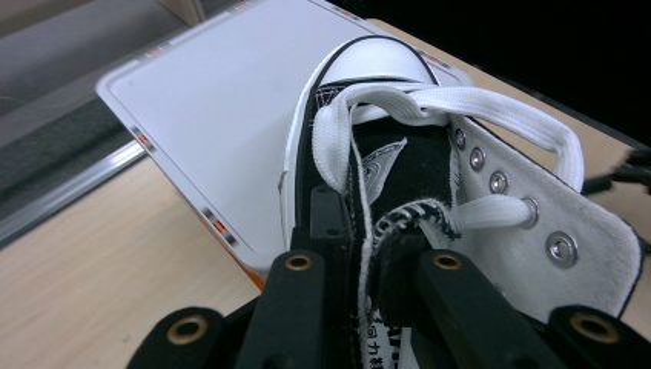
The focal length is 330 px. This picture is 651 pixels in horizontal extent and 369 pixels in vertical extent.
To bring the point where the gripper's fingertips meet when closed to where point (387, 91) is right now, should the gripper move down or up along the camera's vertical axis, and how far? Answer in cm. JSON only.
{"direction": "up", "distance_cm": 4.1}

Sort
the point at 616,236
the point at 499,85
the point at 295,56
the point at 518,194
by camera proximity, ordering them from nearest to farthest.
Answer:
the point at 616,236, the point at 518,194, the point at 295,56, the point at 499,85

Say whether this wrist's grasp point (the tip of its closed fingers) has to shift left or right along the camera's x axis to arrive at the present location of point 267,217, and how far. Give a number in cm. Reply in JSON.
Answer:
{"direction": "left", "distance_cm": 4.9}

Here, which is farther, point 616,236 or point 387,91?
point 387,91

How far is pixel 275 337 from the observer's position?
5.2 centimetres

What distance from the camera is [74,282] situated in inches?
14.90

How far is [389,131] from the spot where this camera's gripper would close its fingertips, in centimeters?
4.6

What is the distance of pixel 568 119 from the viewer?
494 mm

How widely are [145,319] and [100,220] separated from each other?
0.495 ft

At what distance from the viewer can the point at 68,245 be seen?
1.325ft

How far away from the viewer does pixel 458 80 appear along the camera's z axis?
11.25 inches

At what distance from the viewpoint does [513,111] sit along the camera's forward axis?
0.358ft

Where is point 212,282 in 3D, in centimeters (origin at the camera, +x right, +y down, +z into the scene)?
(-12.7, 10.9, 37.4)

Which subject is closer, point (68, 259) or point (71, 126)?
point (68, 259)

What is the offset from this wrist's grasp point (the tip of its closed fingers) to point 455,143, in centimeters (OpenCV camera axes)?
(4.4, -2.4, 2.5)

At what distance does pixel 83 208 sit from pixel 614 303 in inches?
20.57

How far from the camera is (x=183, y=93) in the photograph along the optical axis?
0.295m

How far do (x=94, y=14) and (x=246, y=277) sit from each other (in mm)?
2072

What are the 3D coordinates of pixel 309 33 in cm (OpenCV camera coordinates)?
(-1.7, -15.3, 33.6)

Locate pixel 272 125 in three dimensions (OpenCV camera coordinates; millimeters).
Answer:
(-43, -48, 272)

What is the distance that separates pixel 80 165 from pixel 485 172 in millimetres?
1477

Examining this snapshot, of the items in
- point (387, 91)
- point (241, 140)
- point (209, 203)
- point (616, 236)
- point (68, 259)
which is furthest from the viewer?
point (68, 259)

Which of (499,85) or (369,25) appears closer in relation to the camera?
(369,25)

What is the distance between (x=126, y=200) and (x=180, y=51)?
0.728 ft

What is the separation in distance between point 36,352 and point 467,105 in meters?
0.458

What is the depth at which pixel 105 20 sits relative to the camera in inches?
68.37

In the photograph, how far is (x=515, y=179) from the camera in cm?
9.5
